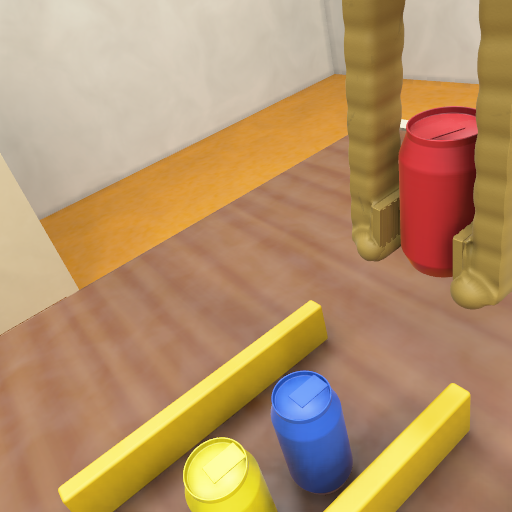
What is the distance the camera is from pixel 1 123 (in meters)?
2.80

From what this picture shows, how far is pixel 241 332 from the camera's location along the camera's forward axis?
50.5cm

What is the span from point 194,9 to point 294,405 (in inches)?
137.24

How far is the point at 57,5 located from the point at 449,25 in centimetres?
247.4

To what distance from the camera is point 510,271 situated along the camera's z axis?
0.24 metres

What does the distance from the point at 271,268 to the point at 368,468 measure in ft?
1.01

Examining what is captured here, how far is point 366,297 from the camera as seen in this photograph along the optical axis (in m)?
0.50

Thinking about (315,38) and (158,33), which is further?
(315,38)

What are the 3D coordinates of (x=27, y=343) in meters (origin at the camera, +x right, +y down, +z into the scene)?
(-0.278, 0.106, 0.580)

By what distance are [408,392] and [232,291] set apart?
0.790ft

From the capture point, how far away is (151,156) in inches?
135.28

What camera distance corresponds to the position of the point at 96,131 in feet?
10.32

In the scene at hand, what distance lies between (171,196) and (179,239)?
2.29 metres

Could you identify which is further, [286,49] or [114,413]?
[286,49]

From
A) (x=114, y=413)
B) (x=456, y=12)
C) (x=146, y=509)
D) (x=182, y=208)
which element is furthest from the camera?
(x=456, y=12)

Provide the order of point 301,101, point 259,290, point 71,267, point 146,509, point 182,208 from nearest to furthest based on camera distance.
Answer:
point 146,509 → point 259,290 → point 71,267 → point 182,208 → point 301,101

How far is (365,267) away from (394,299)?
0.212 feet

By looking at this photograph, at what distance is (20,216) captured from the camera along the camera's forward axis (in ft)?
6.23

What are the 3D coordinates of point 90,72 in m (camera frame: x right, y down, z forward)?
(-1.043, -1.156, 3.003)

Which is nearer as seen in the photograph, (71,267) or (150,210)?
(71,267)

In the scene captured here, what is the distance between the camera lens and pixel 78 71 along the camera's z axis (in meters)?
2.96

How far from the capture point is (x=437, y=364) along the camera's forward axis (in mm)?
413

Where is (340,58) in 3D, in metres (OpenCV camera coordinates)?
(0.720, -1.684, 4.064)
